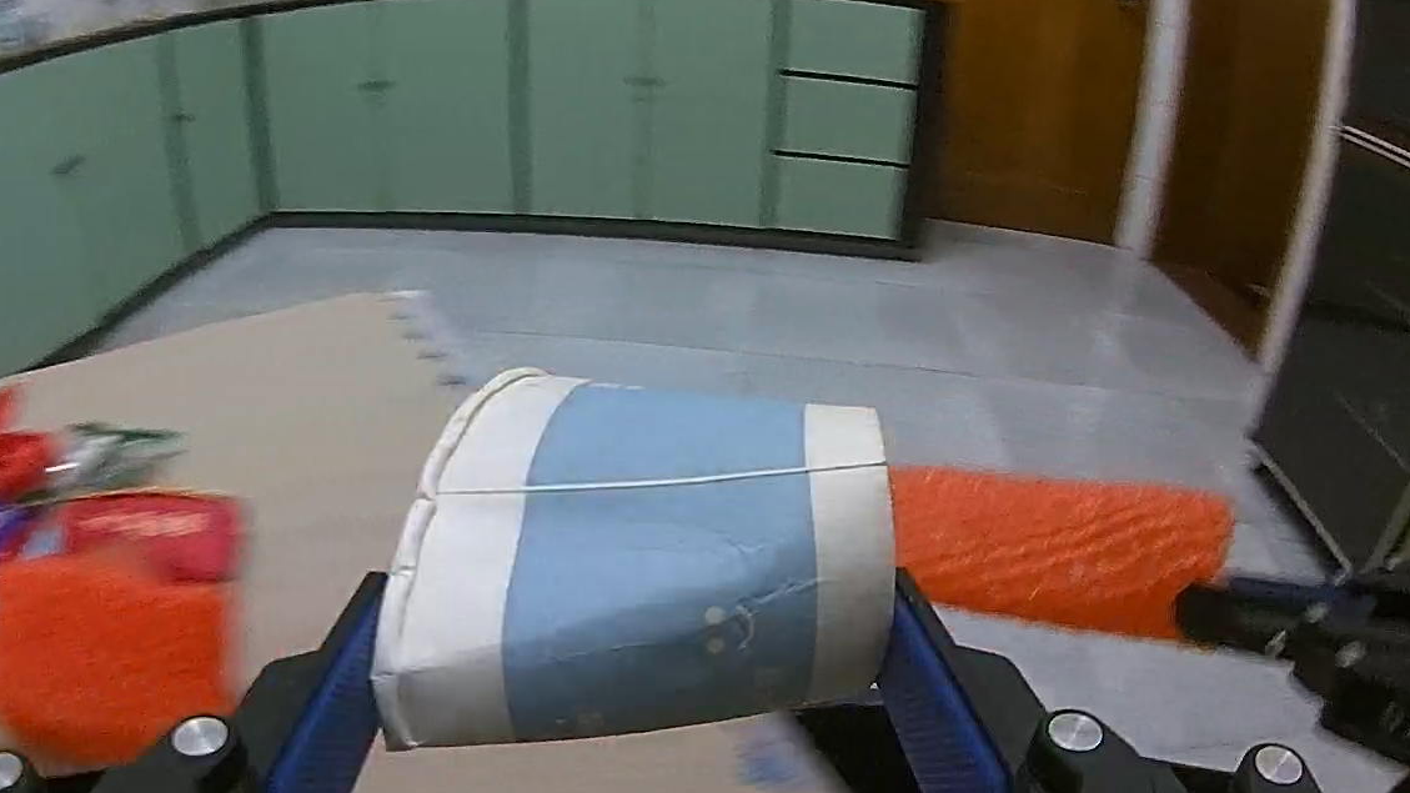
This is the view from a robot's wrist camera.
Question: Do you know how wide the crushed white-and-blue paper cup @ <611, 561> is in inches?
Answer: Approximately 2.9 inches.

